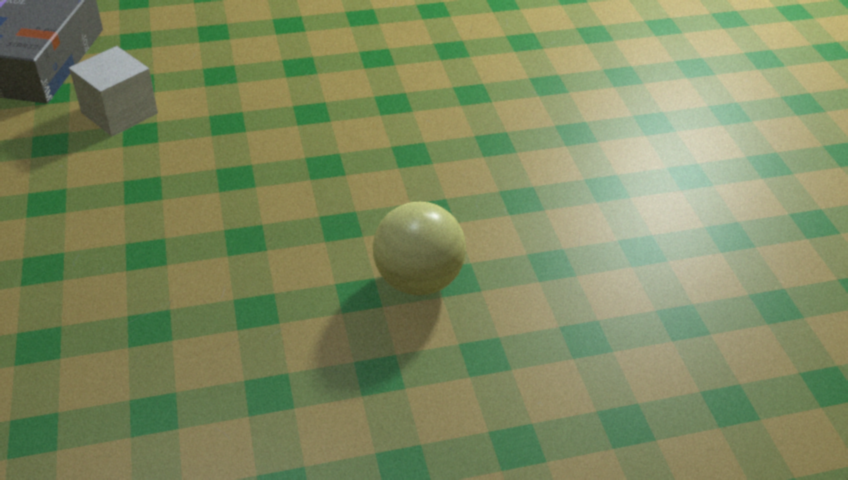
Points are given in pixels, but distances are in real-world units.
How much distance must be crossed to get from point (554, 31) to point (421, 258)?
0.238 metres

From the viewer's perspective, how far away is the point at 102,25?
0.559m

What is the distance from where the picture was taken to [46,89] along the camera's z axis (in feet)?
1.638

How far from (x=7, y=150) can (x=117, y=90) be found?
0.207ft

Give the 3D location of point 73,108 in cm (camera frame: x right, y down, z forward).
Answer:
(-18.4, -6.9, 50.2)

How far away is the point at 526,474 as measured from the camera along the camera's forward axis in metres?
0.352

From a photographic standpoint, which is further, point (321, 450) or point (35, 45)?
point (35, 45)

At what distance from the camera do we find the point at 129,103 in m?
0.483

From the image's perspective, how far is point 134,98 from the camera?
1.588 feet

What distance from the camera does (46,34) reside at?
1.642 feet

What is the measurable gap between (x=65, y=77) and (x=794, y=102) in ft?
1.309

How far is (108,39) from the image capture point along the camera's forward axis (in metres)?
0.549

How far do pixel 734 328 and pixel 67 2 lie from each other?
387 millimetres

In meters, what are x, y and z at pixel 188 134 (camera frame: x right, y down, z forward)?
(-0.121, -0.054, 0.489)

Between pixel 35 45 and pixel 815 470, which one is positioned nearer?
pixel 815 470

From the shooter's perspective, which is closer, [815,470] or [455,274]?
[815,470]

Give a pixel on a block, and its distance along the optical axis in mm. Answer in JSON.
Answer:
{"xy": [114, 90], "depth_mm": 472}

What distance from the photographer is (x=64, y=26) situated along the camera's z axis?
509 millimetres
